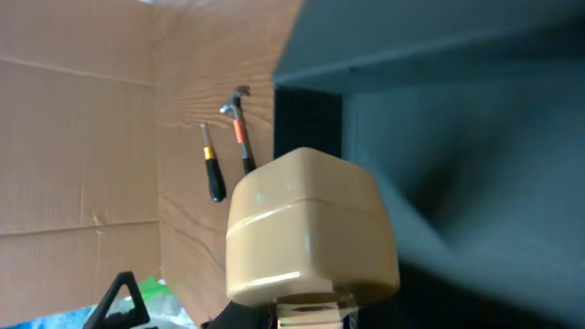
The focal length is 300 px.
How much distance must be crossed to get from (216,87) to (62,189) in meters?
0.513

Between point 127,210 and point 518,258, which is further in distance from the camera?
point 127,210

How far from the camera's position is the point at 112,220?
30.66 inches

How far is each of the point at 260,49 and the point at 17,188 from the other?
26.40 inches

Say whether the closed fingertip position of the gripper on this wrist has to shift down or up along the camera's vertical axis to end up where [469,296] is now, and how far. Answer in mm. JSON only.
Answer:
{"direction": "down", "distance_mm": 56}

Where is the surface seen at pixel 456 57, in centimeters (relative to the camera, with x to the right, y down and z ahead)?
(8.2, -5.2, 14.4)

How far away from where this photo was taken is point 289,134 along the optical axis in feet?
0.797

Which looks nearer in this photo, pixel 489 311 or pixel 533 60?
pixel 533 60

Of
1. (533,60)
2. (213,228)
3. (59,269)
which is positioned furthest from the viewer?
(59,269)

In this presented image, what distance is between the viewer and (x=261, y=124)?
394 mm

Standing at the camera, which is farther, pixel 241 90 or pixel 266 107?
pixel 241 90

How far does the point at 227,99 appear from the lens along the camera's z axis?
1.521 ft

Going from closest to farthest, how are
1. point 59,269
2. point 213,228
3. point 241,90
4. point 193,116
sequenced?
point 241,90
point 213,228
point 193,116
point 59,269

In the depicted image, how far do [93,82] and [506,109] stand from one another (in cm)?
83.6

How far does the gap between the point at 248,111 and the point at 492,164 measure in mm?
308

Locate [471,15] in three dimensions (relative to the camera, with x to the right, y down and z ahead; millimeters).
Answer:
(76, -62, 124)

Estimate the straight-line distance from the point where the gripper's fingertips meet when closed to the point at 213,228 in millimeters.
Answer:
477

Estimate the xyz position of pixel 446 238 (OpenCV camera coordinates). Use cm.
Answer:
(11.2, 5.3, 21.0)

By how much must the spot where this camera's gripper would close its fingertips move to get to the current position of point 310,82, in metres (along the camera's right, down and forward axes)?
(0.015, -0.094, 0.124)

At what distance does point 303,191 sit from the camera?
2.84 inches

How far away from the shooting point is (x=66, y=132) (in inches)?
27.61

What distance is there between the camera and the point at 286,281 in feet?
0.217

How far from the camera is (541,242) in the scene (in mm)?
168

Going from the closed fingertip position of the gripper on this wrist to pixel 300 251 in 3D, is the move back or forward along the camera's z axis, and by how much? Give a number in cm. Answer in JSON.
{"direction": "back", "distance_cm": 2.9}

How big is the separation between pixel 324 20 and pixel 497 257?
19.4 cm

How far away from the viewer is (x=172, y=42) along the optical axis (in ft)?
2.143

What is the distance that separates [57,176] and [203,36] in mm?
510
